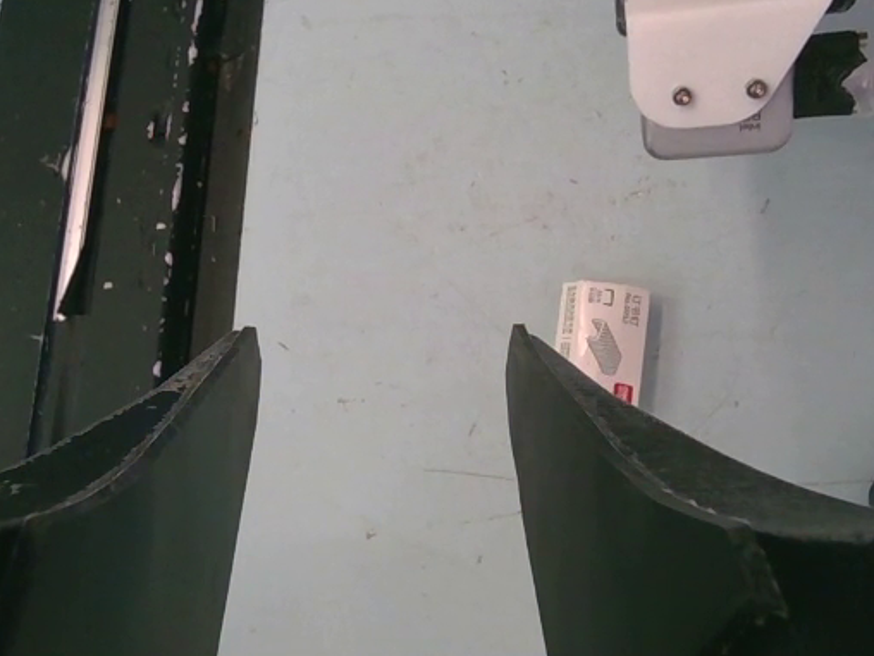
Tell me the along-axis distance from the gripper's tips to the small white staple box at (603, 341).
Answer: 8.8 centimetres
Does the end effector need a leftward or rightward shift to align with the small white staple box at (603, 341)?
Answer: right
